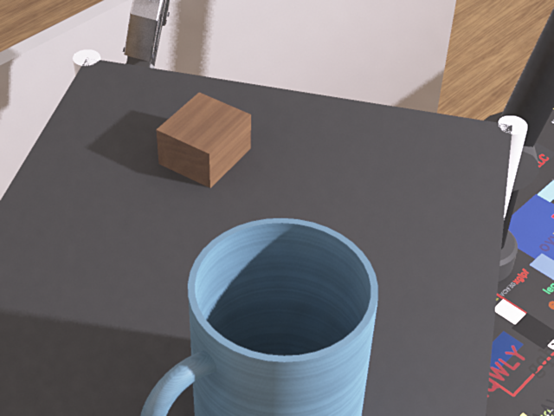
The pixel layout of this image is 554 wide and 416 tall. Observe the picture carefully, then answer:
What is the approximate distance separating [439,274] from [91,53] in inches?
11.76

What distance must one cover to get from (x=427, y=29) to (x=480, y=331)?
1361mm

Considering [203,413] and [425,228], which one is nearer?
[203,413]

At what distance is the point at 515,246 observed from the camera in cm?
113.7

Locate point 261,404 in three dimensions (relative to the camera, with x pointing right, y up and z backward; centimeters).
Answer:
(-0.6, -8.2, -43.1)

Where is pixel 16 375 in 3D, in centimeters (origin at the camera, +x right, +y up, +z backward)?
(-13.2, -8.5, -52.1)

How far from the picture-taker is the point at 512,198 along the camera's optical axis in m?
1.072

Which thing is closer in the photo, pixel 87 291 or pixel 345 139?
pixel 87 291

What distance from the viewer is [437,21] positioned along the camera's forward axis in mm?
1860

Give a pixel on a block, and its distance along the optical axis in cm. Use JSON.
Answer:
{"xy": [203, 139], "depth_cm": 61.3}

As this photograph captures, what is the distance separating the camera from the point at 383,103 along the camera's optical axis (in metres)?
1.866

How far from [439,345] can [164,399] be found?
18.0cm

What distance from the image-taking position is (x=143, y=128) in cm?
66.2

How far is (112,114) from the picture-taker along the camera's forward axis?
26.42 inches

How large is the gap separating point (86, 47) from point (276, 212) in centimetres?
68.5

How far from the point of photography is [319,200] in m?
0.618

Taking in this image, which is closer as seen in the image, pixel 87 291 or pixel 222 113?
pixel 87 291

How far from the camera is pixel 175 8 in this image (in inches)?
51.58
